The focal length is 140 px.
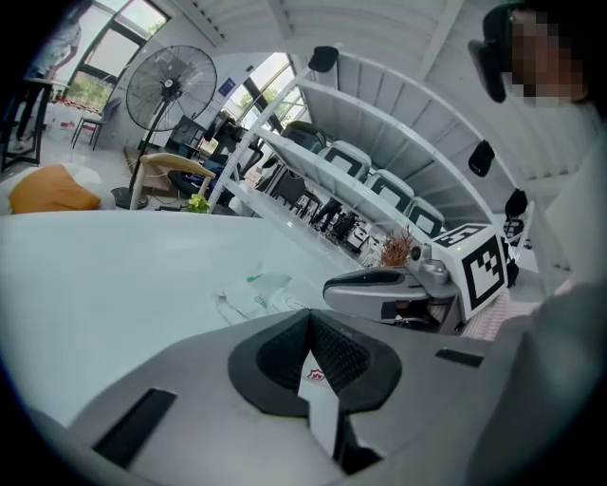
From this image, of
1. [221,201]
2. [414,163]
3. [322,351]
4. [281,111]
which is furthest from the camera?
[281,111]

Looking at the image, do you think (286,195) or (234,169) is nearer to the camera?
(234,169)

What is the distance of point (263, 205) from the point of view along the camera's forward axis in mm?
772

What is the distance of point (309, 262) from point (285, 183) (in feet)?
5.884

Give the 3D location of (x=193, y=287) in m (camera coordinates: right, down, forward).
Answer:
(-0.132, 0.055, 0.139)

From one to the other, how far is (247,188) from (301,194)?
1146 mm

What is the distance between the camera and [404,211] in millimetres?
706

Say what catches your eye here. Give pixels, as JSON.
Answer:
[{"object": "pack", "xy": [259, 289]}]

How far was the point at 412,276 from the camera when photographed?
5.36 inches

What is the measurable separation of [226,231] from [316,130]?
851 mm

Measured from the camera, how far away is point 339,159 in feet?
2.515

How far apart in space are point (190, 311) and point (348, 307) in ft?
0.534

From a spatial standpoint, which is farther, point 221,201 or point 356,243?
point 356,243

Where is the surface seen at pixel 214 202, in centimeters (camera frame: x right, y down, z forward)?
(-57.7, -24.1, 80.0)

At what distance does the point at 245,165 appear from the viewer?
4.222 ft

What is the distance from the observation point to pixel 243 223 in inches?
15.18

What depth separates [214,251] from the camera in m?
0.216

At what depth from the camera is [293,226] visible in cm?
81.5
